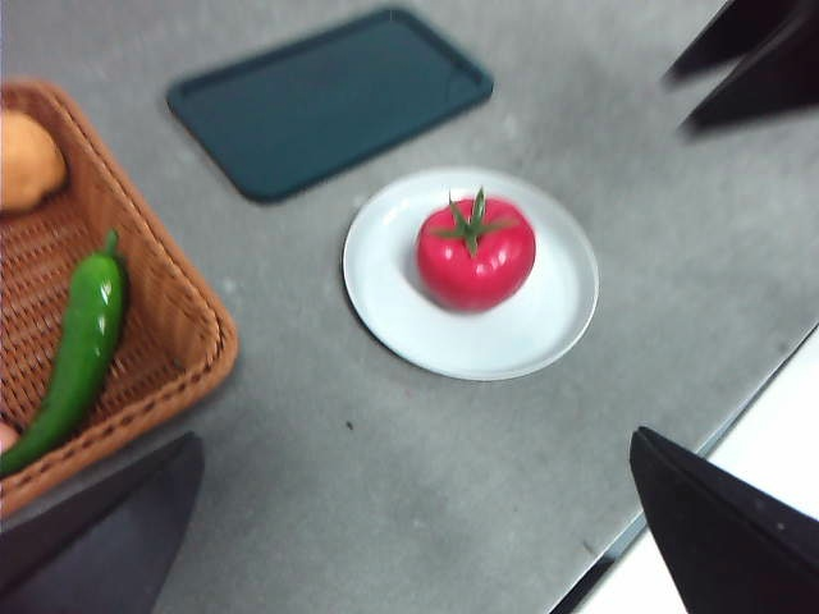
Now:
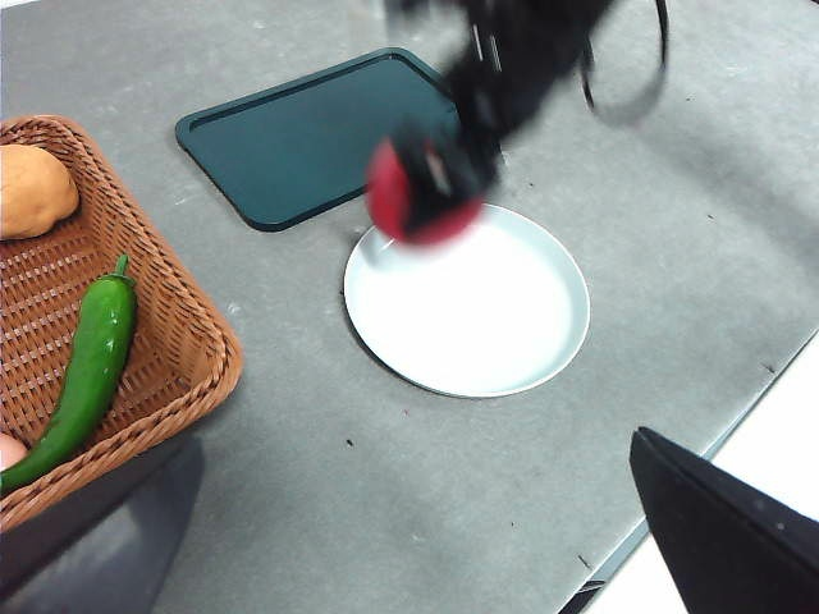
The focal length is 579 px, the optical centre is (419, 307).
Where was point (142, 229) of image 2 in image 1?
[131, 203]
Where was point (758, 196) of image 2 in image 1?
[775, 166]
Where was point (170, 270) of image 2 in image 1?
[161, 247]
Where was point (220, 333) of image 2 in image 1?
[213, 313]
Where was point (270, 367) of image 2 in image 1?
[268, 347]
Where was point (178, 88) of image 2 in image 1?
[168, 50]
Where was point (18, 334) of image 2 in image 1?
[7, 314]
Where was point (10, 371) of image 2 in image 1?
[1, 353]
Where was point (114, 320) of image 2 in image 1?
[105, 299]
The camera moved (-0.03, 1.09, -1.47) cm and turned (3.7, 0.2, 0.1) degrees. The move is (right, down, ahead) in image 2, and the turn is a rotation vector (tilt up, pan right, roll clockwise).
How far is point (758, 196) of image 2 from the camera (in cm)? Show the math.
Same point in image 1: (775, 166)
Lens distortion: small
Without the rotation = (775, 166) rotated by (-3.7, -0.2, -0.1) degrees = (767, 205)
Disparity in x = 767 − 758 = 9 px, too small to triangulate
Depth by eye ≈ 56.6 cm
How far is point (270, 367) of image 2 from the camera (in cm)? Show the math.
Same point in image 1: (268, 347)
Lens distortion: small
Without the rotation = (268, 347) rotated by (-3.7, -0.2, -0.1) degrees = (265, 385)
Disparity in y = 385 − 367 = 18 px
Pixels from centre = 385 − 307 = 78 px
Depth = (focal length × move down − pixels from centre × move ahead) ÷ disparity = (579 × 1.09 − 78 × (-1.47)) ÷ 18 = (631.11 − (-114.66)) ÷ 18 = 745.77 ÷ 18 = 41.4 cm
